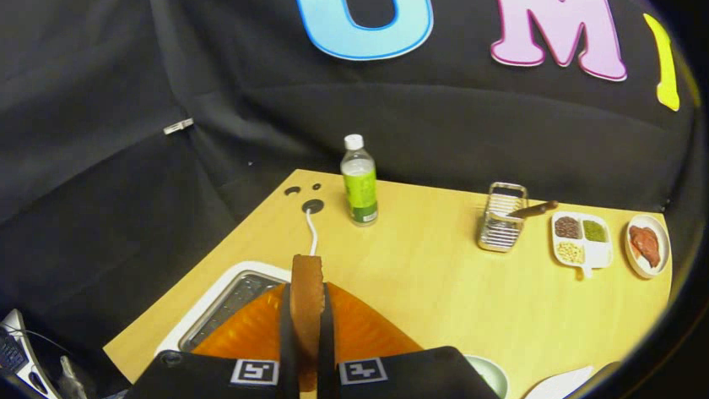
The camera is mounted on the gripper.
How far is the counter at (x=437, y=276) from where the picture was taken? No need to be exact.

46 centimeters

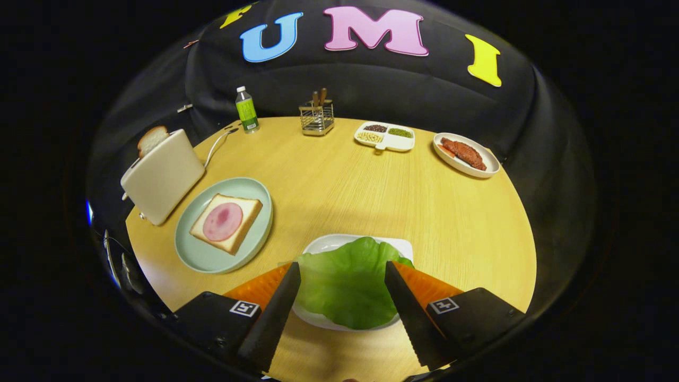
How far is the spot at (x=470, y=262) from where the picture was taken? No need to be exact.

18 centimeters

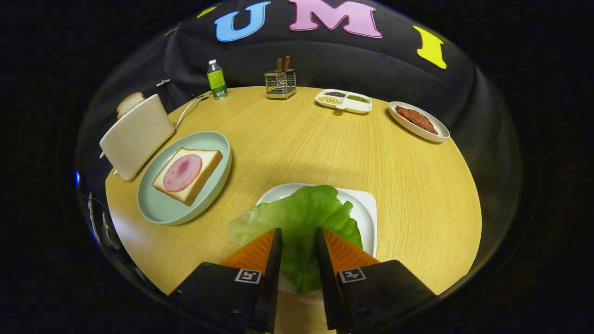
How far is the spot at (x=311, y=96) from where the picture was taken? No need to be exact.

44 centimeters

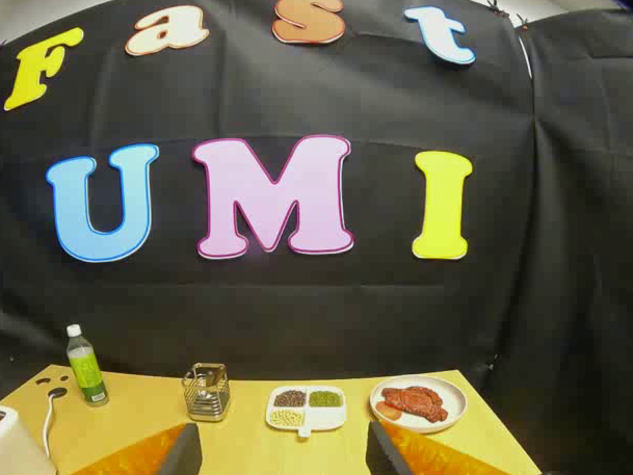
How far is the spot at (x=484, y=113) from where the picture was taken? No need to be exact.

85 centimeters

